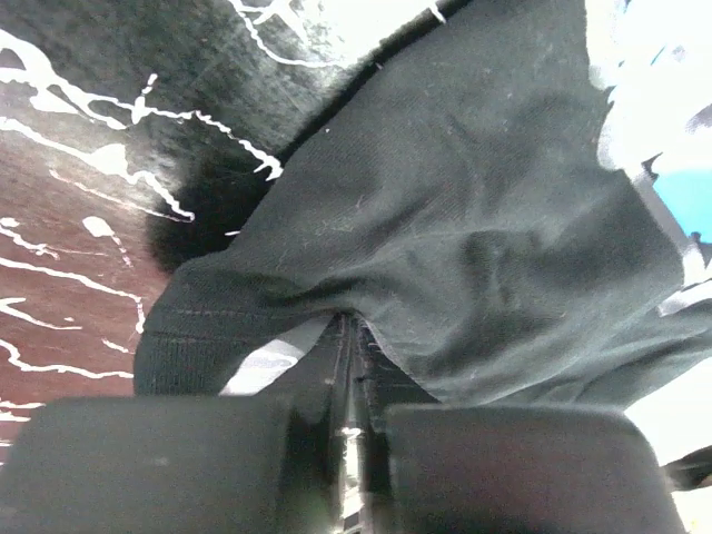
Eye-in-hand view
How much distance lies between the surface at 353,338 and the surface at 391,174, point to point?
46 millimeters.
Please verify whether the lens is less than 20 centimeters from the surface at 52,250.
Yes.
